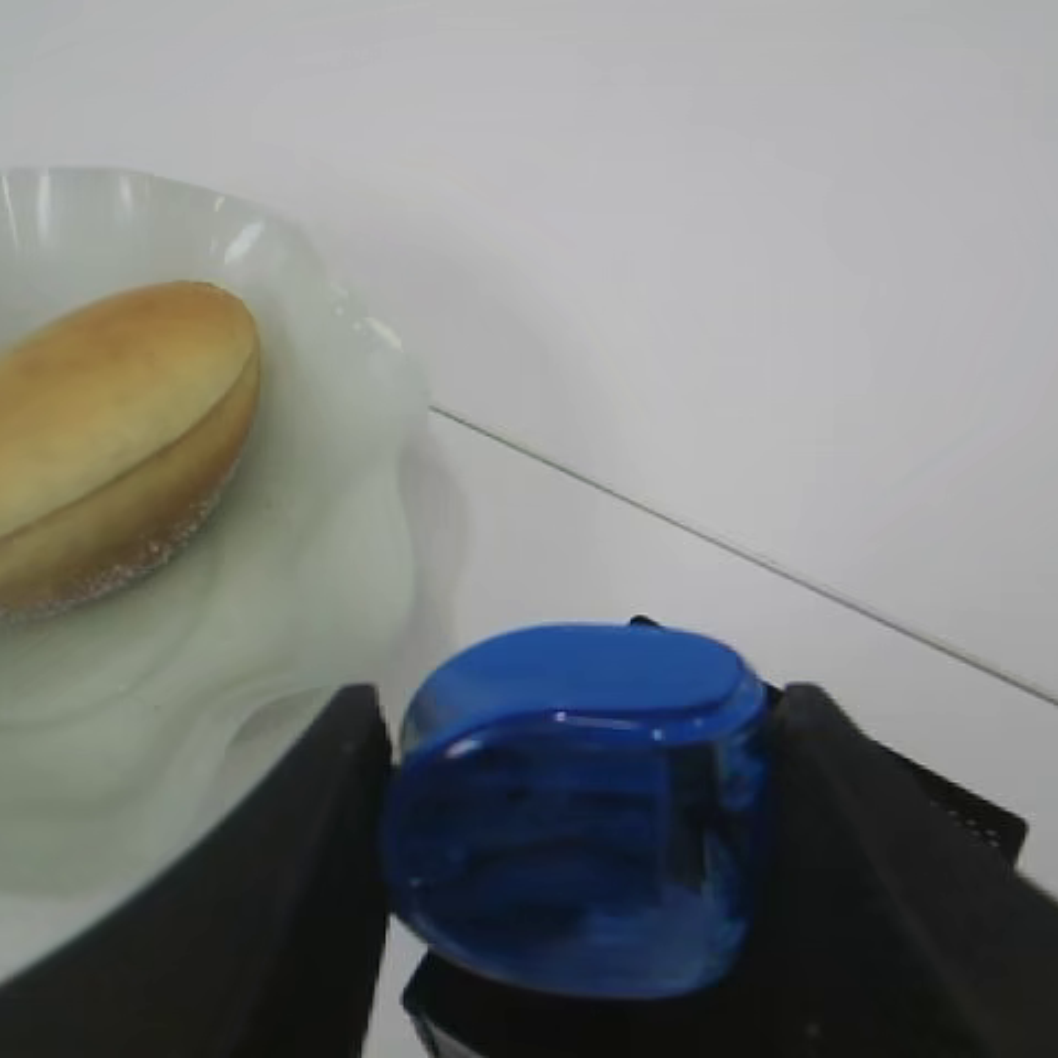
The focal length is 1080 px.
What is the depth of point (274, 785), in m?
0.093
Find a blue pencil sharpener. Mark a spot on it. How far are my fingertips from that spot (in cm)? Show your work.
Where the fingertips would meet: at (572, 714), depth ≈ 12.1 cm
Blue pencil sharpener: at (578, 810), depth ≈ 10.7 cm
Ahead = object depth − fingertip depth = 10.7 − 12.1 = -1.4 cm
Right of the fingertips ≈ 0.1 cm
Down from the fingertips ≈ 0.6 cm
Distance = √(ahead² + right² + down²) = √((-1.4)² + 0.1² + 0.6²) = 1.5 cm
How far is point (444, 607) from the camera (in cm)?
31.4
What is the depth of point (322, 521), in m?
0.301
